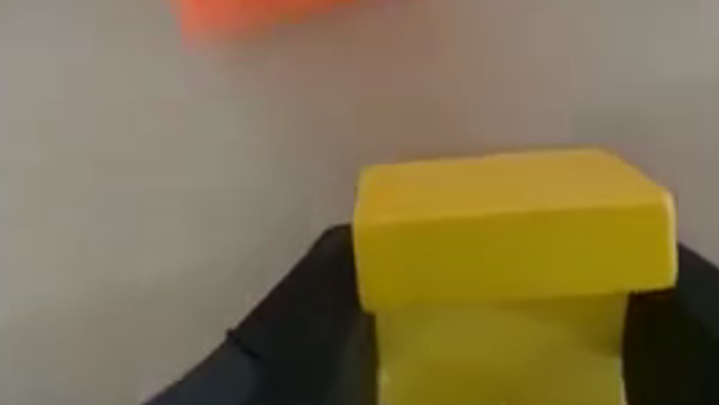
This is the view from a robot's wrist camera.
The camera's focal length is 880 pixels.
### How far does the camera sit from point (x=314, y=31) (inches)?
4.8 inches

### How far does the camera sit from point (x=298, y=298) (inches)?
3.3 inches

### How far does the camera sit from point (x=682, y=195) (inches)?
5.0 inches

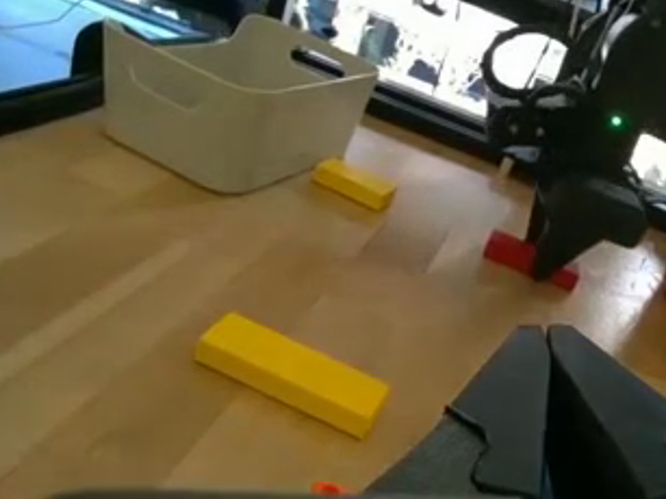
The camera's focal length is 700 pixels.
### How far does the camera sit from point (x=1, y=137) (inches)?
20.1 inches

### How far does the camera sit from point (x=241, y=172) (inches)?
20.2 inches

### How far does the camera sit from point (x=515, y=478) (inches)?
2.3 inches

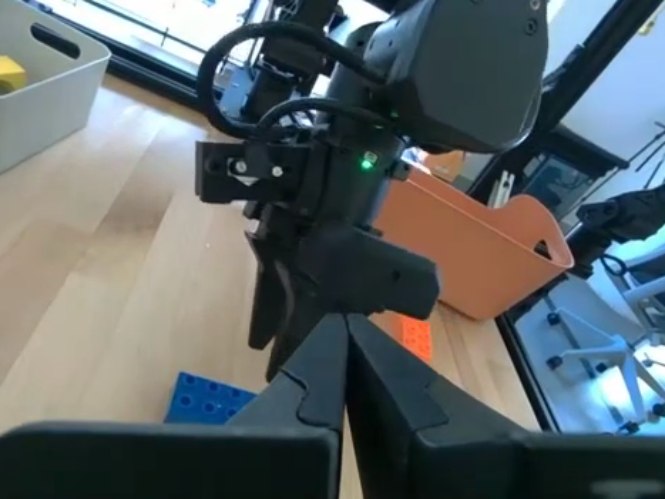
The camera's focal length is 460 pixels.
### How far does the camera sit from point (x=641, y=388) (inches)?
94.8 inches

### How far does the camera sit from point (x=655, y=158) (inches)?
125.4 inches

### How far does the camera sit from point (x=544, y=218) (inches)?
24.2 inches

